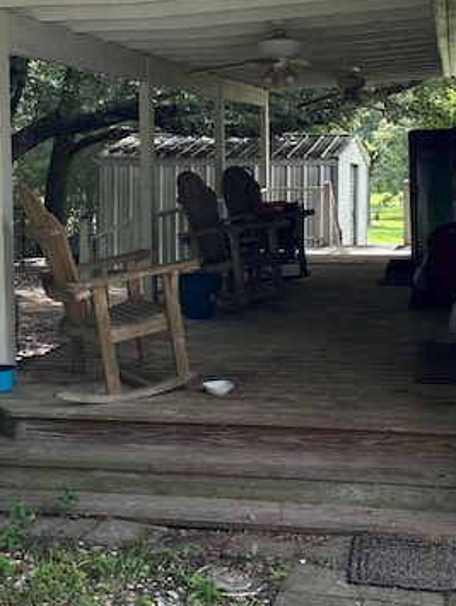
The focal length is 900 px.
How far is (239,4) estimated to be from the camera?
14.9ft

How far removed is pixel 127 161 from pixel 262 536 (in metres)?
10.7

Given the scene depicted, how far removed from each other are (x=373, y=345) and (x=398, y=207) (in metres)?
33.1

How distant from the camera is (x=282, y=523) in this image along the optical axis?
11.5 feet

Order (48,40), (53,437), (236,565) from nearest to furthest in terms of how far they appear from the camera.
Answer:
(236,565), (53,437), (48,40)

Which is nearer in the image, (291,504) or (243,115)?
(291,504)

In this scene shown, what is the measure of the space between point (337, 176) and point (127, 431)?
11152 millimetres

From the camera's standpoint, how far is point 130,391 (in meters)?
4.51

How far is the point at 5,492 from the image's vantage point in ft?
13.0

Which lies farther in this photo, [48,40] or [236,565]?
[48,40]

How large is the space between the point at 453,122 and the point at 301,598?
15.4 meters

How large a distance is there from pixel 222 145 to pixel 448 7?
4444mm

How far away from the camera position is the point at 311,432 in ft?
13.0

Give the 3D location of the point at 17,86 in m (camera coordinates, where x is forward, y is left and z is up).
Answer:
(12.86, 3.04, 3.16)

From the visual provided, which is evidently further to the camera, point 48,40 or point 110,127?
point 110,127

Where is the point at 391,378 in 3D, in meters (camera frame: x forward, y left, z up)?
(4.78, -0.87, -0.39)

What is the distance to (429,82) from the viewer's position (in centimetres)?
1613

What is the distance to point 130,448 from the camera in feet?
13.0

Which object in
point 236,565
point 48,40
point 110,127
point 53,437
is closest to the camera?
point 236,565

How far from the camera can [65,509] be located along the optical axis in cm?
376

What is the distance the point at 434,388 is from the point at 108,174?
33.0 feet

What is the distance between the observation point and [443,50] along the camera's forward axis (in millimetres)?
6233

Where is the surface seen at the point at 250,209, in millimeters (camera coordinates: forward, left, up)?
(7580, -191, 808)
